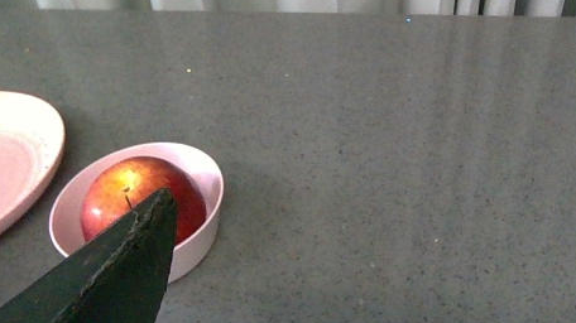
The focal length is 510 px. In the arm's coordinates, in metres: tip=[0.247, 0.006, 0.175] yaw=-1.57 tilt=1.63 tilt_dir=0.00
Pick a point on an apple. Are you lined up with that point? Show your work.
Apple: pixel (128, 192)
Where the gripper would land if it went straight down: below the picture
Gap right in the picture ~ -0.149 m
Gap up in the picture ~ 0.176 m
Picture right, in the arm's axes = (cos(yaw), sin(yaw)) = (cos(-1.57), sin(-1.57)) = (0.001, -1.000)
Picture up, in the arm's axes = (-sin(yaw), cos(yaw)) = (1.000, 0.001)
Move = gap right * picture right + gap up * picture up = -0.149 * (0.001, -1.000) + 0.176 * (1.000, 0.001) = (0.176, 0.149) m
New position = tip + move = (0.247, 0.006) + (0.176, 0.149) = (0.423, 0.155) m
Length of the move = sqrt(0.176**2 + 0.149**2) = 0.231 m
Lined up (within 0.02 m)? 0.231 >= 0.02, so no
